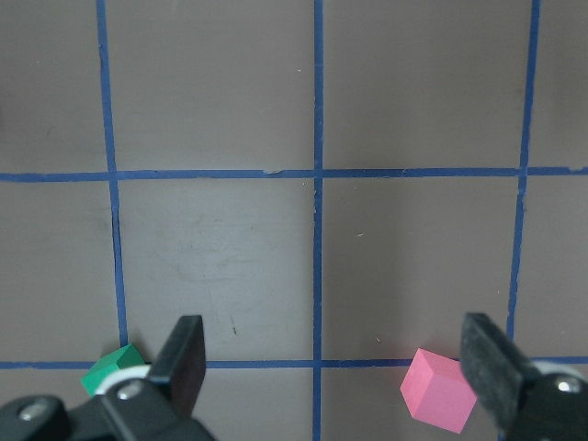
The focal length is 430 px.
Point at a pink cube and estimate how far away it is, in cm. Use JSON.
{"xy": [439, 397], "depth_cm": 47.1}
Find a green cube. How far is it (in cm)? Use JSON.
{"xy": [125, 357], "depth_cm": 50.2}
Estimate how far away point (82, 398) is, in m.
0.540
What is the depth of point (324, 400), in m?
0.542
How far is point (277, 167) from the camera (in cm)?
49.6
